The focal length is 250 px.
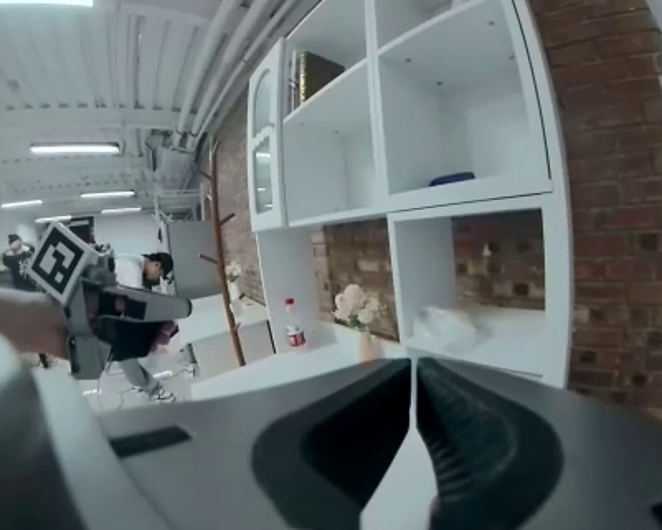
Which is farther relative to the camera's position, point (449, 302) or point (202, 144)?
point (202, 144)

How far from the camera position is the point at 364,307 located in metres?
0.76

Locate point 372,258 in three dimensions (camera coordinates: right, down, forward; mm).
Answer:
(156, -24, 956)

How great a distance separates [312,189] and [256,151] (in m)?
0.30

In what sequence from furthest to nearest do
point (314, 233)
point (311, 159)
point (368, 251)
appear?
point (314, 233) → point (368, 251) → point (311, 159)

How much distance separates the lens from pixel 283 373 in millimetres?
916

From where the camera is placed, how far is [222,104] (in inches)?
93.10

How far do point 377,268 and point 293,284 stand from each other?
0.37 metres

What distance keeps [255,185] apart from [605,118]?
1098mm

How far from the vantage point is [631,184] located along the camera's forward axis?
0.26 meters

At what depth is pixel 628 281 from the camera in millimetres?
297

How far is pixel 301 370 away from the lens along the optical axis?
3.011 ft

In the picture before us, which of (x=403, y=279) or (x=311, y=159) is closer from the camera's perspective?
(x=403, y=279)

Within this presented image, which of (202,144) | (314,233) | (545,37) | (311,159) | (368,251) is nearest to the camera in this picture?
(545,37)

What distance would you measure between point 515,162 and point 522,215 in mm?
144

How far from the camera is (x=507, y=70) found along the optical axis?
0.36 metres

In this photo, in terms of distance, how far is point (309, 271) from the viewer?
45.13 inches

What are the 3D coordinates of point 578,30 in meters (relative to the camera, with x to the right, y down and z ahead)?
(0.537, -0.564, 0.237)

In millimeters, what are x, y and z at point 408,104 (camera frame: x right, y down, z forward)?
(147, -340, 446)

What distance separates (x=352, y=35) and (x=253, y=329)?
1620mm

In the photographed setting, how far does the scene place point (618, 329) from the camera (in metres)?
0.33

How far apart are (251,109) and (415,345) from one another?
3.350ft
